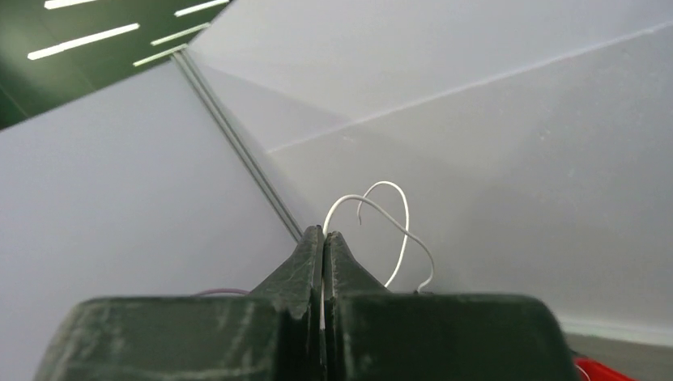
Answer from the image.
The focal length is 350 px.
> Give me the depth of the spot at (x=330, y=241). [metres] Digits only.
0.124
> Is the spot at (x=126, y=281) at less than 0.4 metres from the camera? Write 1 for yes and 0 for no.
0
